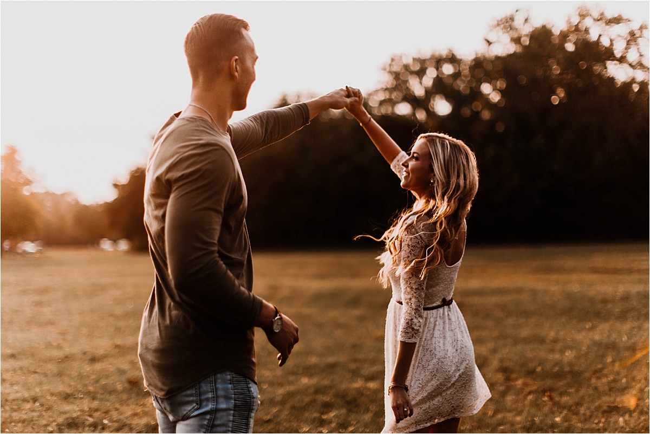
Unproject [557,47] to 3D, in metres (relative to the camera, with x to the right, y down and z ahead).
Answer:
(2.89, -2.11, 7.23)

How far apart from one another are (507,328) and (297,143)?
31735 mm

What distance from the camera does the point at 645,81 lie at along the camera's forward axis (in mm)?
6672

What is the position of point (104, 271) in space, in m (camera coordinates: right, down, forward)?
(-8.73, 2.17, 23.05)

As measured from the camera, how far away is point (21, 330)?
8.95 metres

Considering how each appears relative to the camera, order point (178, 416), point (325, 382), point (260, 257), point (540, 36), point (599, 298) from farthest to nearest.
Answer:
1. point (260, 257)
2. point (599, 298)
3. point (540, 36)
4. point (325, 382)
5. point (178, 416)

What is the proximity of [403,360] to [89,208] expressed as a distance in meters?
41.9

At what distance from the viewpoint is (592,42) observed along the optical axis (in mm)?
6297

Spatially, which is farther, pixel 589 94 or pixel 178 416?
pixel 589 94

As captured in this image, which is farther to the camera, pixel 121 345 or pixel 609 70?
pixel 121 345

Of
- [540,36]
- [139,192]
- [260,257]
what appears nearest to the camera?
[540,36]

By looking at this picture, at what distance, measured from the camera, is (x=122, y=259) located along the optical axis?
107 feet

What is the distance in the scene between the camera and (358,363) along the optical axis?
23.8ft

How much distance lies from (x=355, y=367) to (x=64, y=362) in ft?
11.5

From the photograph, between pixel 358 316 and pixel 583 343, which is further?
pixel 358 316

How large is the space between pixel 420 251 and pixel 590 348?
19.2ft

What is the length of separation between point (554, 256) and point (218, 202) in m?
18.7

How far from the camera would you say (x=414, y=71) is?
2812 cm

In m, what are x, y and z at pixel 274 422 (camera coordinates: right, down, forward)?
(-0.42, 1.74, 4.91)

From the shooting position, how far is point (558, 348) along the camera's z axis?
761cm

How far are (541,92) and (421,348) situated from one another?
29.9 feet

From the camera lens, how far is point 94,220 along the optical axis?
142ft

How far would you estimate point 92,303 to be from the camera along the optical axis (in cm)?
1311
